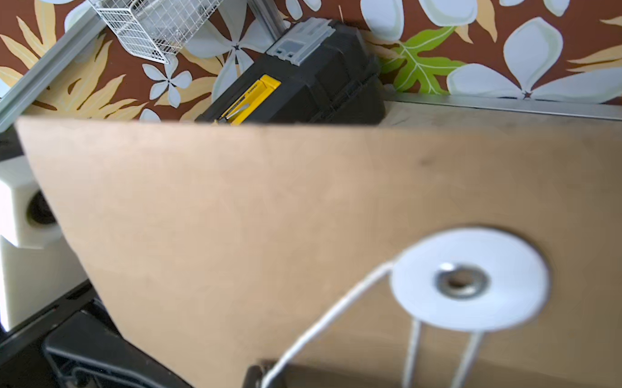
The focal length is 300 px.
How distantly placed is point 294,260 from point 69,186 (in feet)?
0.218

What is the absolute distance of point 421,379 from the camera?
81 mm

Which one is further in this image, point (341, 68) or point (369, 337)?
point (341, 68)

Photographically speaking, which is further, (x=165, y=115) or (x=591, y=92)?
(x=165, y=115)

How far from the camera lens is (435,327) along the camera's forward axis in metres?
0.072

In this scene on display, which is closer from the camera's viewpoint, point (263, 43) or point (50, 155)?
point (50, 155)

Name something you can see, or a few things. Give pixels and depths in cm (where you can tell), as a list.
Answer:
- round white disc [467,285]: 6.3 cm
- thin white string [327,323]

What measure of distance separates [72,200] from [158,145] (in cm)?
4.2

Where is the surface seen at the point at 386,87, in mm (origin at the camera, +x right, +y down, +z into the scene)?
(149, -205, 683)

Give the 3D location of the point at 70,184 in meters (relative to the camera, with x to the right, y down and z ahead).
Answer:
(-0.067, -0.003, 0.075)

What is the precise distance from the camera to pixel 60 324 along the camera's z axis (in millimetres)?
125

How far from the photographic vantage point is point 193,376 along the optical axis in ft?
0.371

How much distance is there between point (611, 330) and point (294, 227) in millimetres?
57

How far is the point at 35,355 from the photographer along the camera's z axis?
0.382 feet

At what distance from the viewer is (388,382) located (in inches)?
3.34

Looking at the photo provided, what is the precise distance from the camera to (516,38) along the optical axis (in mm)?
476

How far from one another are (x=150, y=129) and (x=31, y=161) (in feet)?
0.161

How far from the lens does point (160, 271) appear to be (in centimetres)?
8.4
